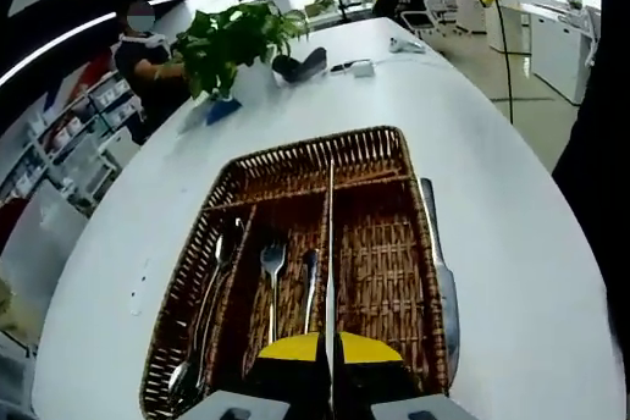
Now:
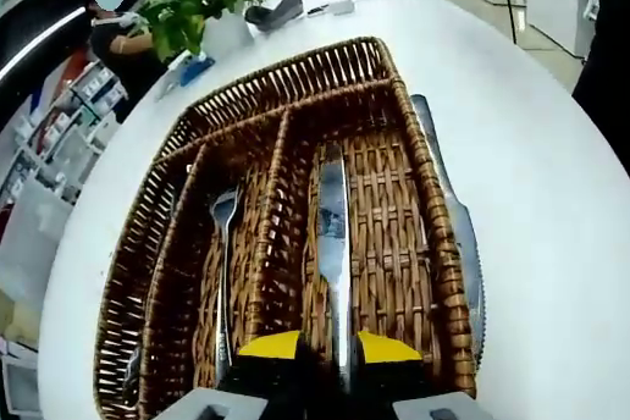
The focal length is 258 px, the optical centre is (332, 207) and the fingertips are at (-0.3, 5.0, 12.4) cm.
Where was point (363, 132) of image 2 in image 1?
[382, 211]
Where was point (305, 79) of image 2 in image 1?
[336, 154]
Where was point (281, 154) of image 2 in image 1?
[326, 228]
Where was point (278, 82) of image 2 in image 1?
[313, 153]
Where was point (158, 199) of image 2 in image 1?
[204, 241]
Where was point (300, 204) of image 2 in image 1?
[335, 264]
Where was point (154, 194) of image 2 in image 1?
[202, 237]
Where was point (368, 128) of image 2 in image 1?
[386, 207]
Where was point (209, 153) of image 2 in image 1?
[258, 212]
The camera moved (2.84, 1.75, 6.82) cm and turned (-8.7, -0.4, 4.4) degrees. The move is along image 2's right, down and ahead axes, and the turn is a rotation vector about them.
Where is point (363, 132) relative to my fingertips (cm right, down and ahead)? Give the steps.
In image 1: (382, 211)
Lens distortion: small
Corrected for the turn = (382, 211) rotated by (8.7, 0.4, -4.4) degrees = (383, 168)
Disparity in y = 168 - 132 = 36 px
Pixels from centre = 168 - 207 = -39 px
Depth = (focal length × move down - pixels from centre × move ahead) / disparity = (258 × 1.75 - (-39) × 6.82) / 36 = (451.5 - (-265.98)) / 36 = 717.48 / 36 = 19.9 cm
Right of the camera ≈ 2.5 cm
Down from the camera ≈ -6.0 cm
From the fingertips = (right, down, depth) - fingertips = (2.5, -6.0, 19.9) - (-0.3, 5.0, 12.4) = (2.8, -11.0, 7.5) cm
Between the fingers? no
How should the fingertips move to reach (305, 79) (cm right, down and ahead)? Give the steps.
In image 1: (336, 154)
Lens distortion: too large to triangulate
Depth by eye ≈ 25.3 cm
Right of the camera ≈ -2.9 cm
Down from the camera ≈ -13.8 cm
From the fingertips = (right, down, depth) - fingertips = (-2.9, -13.8, 25.3) - (-0.3, 5.0, 12.4) = (-2.6, -18.8, 12.9) cm
Between the fingers? no
